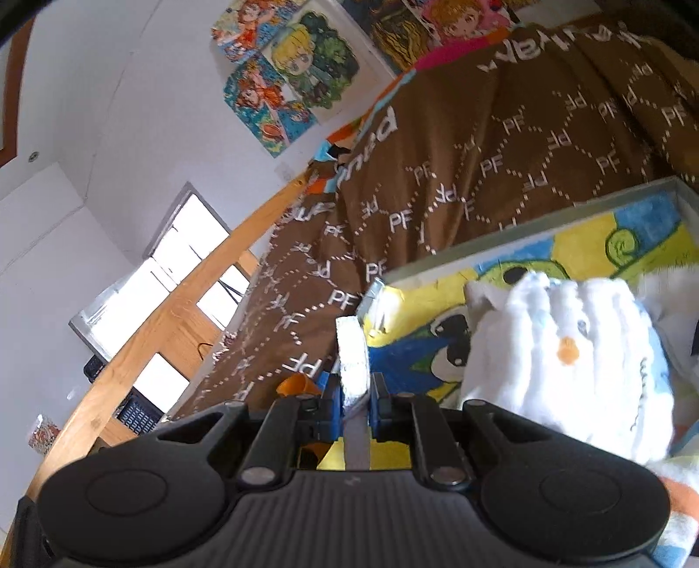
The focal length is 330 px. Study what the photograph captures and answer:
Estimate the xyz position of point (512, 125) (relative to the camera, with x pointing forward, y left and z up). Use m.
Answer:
(0.354, -0.215, 0.242)

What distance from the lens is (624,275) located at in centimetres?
19.3

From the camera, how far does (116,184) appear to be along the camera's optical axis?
1.548 meters

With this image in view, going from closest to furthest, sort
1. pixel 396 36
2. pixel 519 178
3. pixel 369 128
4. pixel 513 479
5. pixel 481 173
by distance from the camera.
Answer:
pixel 513 479 → pixel 519 178 → pixel 481 173 → pixel 369 128 → pixel 396 36

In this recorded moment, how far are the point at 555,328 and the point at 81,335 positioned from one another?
177.5 centimetres

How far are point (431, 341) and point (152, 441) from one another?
267 mm

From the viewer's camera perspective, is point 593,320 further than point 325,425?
Yes

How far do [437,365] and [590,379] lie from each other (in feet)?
0.565

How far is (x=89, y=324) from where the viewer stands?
1.265m

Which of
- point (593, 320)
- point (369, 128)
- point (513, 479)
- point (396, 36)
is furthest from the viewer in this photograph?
point (396, 36)

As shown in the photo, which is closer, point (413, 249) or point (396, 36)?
point (413, 249)

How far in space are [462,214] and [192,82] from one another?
1.286m

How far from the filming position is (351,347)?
13.4 centimetres

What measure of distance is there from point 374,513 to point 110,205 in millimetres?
2479

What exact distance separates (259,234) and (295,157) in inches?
20.61

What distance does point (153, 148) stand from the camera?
1277 millimetres

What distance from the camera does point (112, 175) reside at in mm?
1507

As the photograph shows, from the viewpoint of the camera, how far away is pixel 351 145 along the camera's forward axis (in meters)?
0.834

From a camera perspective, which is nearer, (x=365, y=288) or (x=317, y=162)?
(x=365, y=288)

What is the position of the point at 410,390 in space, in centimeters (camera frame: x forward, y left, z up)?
(27.2, -4.9, -7.6)

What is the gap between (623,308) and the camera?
0.405ft

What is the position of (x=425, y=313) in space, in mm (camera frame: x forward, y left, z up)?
(334, -75, -11)

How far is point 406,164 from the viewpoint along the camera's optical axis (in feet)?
1.480
